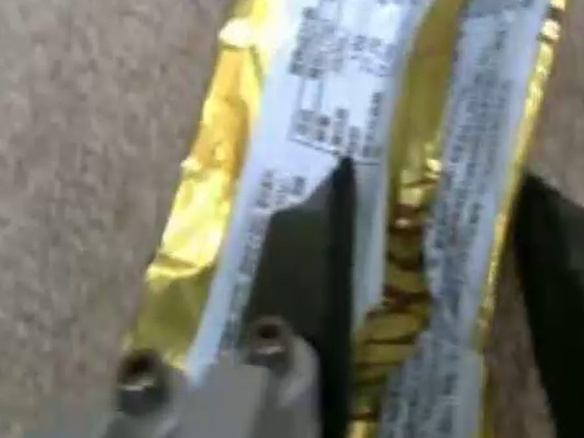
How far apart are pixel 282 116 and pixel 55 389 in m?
0.06

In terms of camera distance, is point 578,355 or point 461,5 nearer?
point 578,355

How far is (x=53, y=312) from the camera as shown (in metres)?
0.14

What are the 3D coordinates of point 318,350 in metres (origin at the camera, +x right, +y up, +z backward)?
(0.004, -0.014, -0.087)

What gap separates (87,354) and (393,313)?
0.06 meters

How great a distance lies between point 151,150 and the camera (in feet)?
0.46

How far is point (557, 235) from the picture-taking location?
10.0 centimetres

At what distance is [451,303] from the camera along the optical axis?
4.51 inches

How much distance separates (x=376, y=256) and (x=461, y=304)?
1.8 cm

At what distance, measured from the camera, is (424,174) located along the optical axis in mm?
122

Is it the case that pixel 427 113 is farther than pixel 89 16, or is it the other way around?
pixel 89 16

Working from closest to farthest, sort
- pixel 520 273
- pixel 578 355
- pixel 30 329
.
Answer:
pixel 578 355 < pixel 520 273 < pixel 30 329

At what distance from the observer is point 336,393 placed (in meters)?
0.09

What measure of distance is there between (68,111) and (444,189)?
0.272 ft

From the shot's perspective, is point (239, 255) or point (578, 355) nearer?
point (578, 355)

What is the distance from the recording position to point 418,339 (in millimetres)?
117

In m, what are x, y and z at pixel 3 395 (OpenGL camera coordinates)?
(-0.057, -0.027, -0.135)

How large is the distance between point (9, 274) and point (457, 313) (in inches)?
3.63

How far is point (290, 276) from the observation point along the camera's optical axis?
0.318ft

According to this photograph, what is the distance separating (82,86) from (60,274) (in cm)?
3.2

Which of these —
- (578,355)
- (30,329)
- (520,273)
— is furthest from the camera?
(30,329)

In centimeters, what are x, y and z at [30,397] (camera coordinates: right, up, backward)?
(-5.1, -2.7, -13.4)

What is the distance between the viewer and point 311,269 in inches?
3.81
